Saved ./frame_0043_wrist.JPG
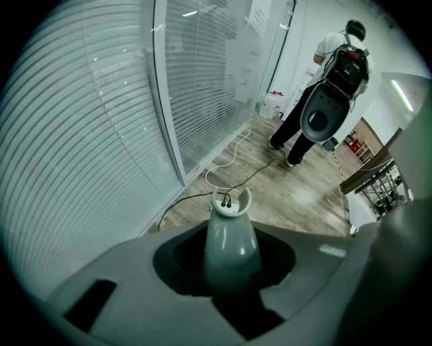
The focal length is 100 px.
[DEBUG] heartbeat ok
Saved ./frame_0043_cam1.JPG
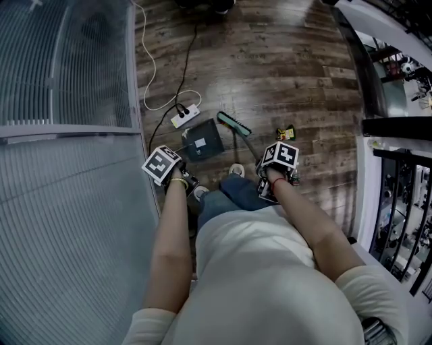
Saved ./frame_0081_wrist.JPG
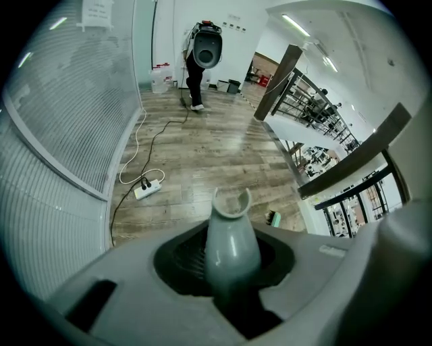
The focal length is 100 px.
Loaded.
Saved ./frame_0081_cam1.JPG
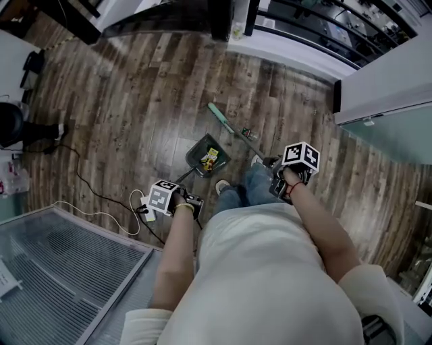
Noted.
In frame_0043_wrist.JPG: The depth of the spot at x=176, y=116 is 0.419 meters.
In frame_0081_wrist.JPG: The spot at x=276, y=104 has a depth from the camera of 1.590 meters.
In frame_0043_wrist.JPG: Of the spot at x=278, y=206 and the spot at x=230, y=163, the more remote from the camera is the spot at x=230, y=163.
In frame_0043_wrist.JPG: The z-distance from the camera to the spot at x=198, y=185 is 0.873 meters.
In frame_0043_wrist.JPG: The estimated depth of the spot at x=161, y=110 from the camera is 0.319 meters.
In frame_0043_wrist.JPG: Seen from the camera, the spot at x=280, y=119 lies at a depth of 2.049 meters.
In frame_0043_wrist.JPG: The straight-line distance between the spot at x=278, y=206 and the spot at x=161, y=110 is 1.074 meters.
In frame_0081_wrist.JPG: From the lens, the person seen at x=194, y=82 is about 1.184 meters away.
